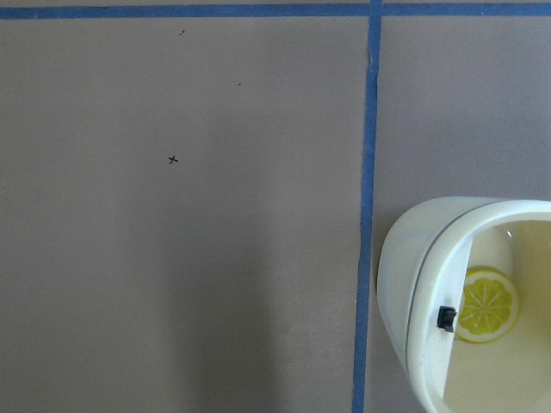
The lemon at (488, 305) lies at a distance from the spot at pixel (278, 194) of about 19.5 centimeters.
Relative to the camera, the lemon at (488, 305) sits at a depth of 32.6 centimeters.
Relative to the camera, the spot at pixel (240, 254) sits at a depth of 34.5 centimeters.
